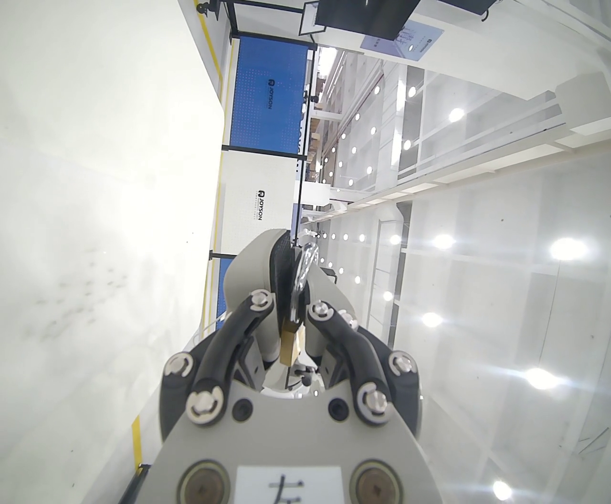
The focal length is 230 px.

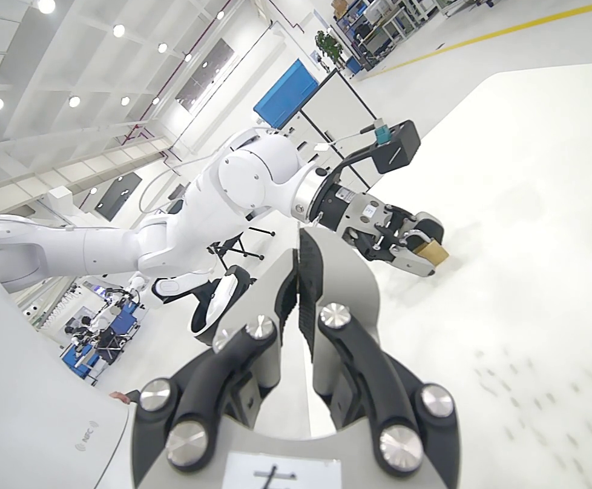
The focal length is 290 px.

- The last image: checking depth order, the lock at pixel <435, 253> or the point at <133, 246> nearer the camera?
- It looks like the lock at pixel <435, 253> is nearer.
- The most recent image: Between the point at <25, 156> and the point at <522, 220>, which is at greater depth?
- The point at <25, 156>, I'd say.
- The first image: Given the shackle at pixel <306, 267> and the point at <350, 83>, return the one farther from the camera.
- The point at <350, 83> is deeper.
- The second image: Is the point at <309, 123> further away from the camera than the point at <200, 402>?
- yep
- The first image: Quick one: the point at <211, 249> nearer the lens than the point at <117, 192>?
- nope
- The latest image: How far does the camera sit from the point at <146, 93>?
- Its depth is about 558 centimetres.
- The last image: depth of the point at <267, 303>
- Somewhere near 10 centimetres.
